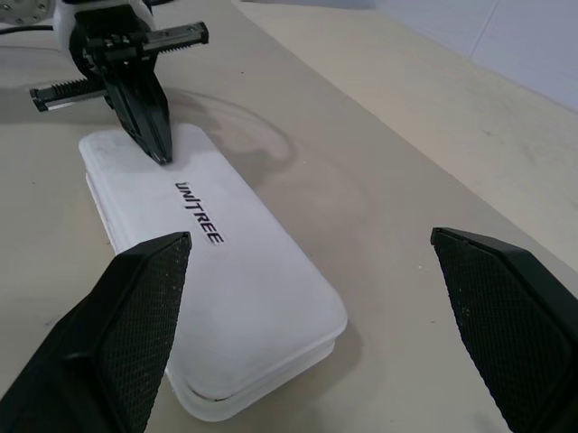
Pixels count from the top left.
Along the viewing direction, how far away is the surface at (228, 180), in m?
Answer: Approximately 0.23 m
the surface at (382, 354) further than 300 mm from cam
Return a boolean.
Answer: False
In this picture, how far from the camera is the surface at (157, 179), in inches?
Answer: Approximately 9 in
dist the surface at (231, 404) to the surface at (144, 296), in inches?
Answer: Approximately 4 in
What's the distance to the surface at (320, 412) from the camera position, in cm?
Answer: Approximately 16 cm
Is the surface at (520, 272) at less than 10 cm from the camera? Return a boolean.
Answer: True
